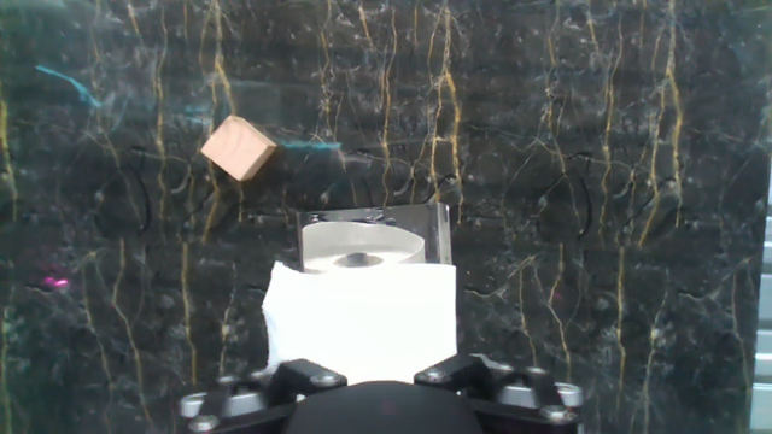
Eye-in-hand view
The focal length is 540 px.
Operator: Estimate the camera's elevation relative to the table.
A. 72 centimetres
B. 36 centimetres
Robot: B. 36 centimetres
